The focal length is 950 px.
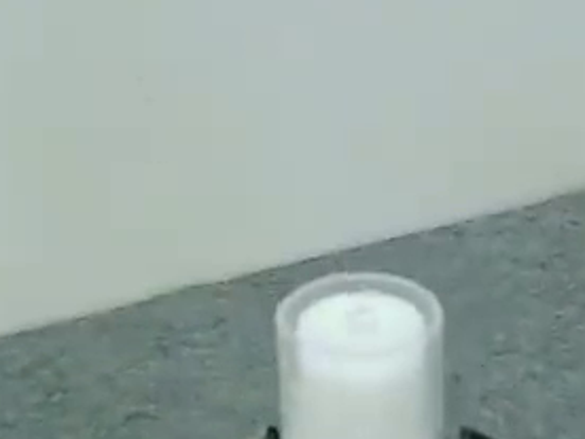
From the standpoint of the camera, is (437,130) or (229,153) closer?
(229,153)

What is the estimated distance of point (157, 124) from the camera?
54.8 centimetres

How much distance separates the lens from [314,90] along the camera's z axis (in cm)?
60.1

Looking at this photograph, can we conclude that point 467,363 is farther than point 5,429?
Yes

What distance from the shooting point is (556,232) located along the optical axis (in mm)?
726

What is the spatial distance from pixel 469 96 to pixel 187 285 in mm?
244

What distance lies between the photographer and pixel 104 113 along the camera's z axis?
20.77 inches

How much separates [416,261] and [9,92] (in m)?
0.293

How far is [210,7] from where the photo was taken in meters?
0.538

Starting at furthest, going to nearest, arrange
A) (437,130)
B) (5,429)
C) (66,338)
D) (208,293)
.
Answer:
(437,130), (208,293), (66,338), (5,429)

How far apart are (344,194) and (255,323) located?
125 millimetres

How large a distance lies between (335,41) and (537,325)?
217mm

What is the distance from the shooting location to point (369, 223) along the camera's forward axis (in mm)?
676

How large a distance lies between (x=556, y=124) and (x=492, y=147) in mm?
72

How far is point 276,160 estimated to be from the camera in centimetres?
60.6

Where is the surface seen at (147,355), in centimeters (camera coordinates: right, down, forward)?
(-7.9, 7.5, 53.5)

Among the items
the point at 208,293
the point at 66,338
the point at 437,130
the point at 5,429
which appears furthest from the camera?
the point at 437,130

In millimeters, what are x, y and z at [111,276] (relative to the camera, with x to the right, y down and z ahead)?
(-104, 34, 571)

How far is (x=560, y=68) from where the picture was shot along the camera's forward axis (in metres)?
0.730

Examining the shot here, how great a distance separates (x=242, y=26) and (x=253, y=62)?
0.074ft

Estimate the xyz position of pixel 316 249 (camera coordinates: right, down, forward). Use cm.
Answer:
(1.6, 2.0, 65.7)

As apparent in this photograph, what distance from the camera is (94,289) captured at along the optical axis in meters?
0.569
